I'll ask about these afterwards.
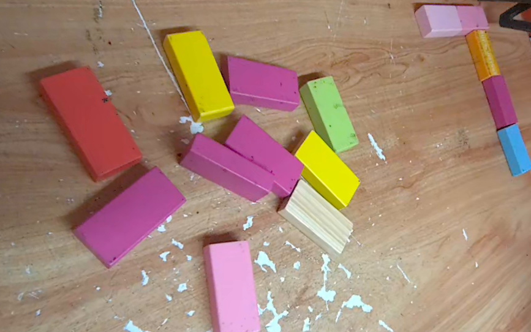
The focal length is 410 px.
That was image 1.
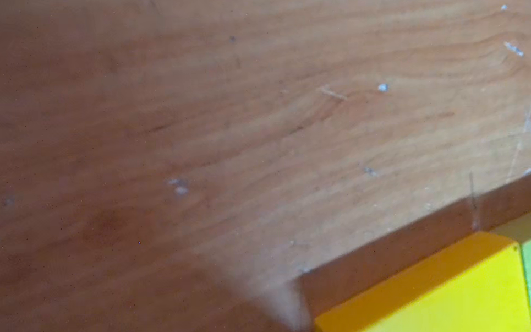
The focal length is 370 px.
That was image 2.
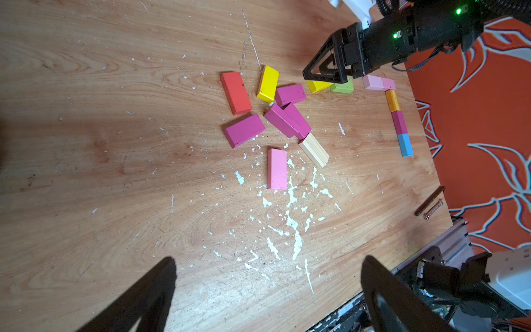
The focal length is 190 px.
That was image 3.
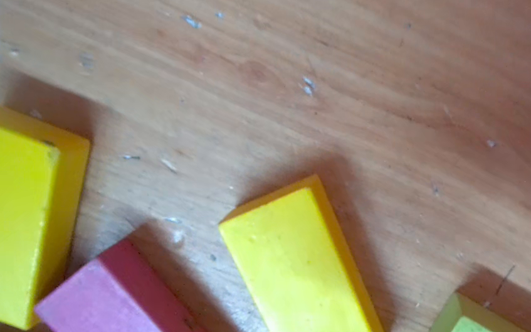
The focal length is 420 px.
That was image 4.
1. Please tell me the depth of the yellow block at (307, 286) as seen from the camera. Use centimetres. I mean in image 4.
12.7
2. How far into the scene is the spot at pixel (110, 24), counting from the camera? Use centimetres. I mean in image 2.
7.9
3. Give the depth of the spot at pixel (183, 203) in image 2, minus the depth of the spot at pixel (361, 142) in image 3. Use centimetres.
-34.0
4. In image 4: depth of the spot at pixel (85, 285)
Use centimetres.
14.5
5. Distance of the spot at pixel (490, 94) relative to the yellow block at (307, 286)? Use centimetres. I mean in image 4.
7.8
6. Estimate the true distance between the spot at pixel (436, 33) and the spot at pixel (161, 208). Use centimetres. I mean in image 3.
39.4
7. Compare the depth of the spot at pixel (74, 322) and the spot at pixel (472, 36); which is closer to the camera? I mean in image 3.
spot at pixel (74, 322)
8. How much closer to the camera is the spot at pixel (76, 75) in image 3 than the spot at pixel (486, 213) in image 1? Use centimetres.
22.4
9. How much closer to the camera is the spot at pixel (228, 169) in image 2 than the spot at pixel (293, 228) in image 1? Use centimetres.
23.9
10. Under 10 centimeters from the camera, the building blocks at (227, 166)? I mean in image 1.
no
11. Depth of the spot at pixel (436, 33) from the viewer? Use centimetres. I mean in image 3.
23.0
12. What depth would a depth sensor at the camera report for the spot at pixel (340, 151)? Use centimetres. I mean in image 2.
9.1
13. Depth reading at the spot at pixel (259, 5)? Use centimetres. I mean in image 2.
8.6
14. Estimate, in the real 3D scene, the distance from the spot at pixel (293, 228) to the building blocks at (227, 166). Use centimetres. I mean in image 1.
7.6
